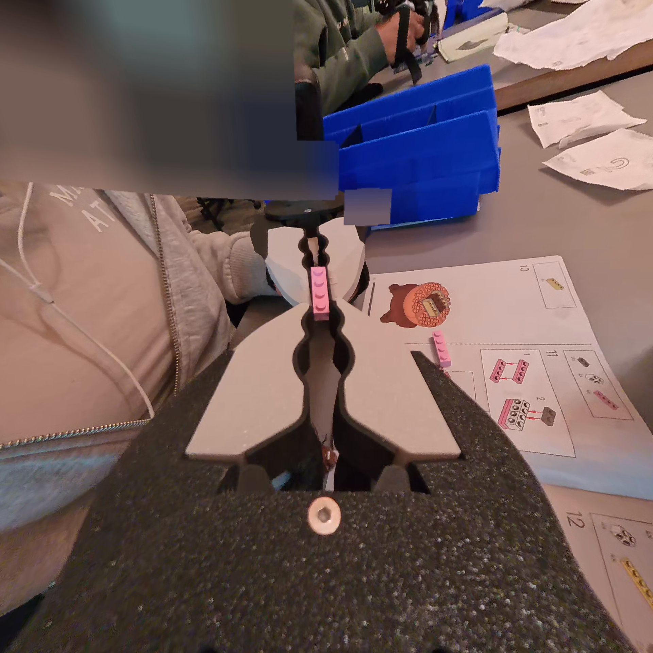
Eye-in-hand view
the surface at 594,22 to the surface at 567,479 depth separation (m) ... 0.318
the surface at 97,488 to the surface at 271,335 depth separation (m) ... 0.085
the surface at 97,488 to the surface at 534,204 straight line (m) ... 0.473
